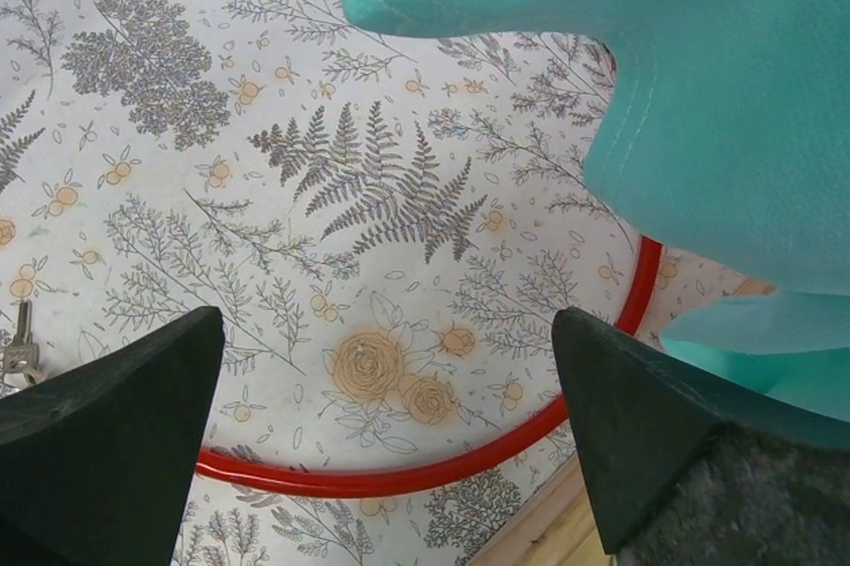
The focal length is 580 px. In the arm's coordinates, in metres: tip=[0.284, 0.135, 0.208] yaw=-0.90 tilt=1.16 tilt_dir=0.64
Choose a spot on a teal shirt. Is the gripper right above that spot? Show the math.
Teal shirt: pixel (757, 81)
Going straight down, the gripper lands at: (367, 375)
Gap right in the picture ~ 0.066 m
Gap up in the picture ~ 0.037 m
Picture right, in the arm's axes = (cos(yaw), sin(yaw)) = (cos(-0.90), sin(-0.90)) = (0.622, -0.783)
Picture up, in the arm's axes = (-sin(yaw), cos(yaw)) = (0.783, 0.622)
Move = gap right * picture right + gap up * picture up = 0.066 * (0.622, -0.783) + 0.037 * (0.783, 0.622) = (0.070, -0.029) m
Goal = tip + move = (0.284, 0.135) + (0.070, -0.029) = (0.354, 0.106) m
Distance to move = sqrt(0.070**2 + (-0.029)**2) = 0.076 m
Lined up (within 0.02 m)? 0.076 >= 0.02, so no
